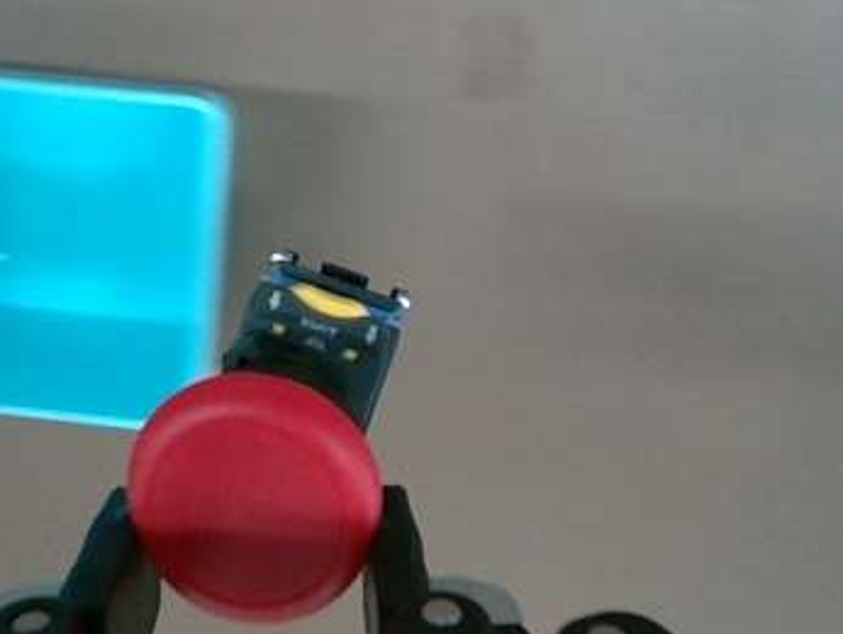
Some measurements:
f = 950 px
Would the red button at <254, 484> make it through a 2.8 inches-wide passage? yep
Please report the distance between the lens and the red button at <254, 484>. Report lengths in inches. about 5.5 inches
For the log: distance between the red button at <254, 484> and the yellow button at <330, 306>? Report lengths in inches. about 1.7 inches
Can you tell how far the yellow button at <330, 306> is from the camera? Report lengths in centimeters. about 17.5 centimeters
